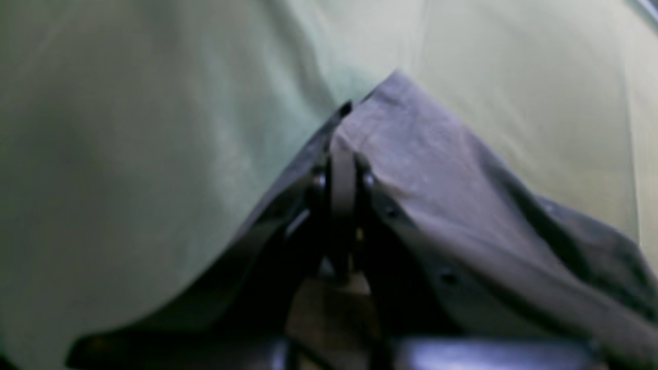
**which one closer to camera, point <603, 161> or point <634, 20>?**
point <603, 161>

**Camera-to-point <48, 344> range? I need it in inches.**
5 in

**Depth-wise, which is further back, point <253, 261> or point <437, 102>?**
point <437, 102>

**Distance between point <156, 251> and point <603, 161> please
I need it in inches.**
15 in

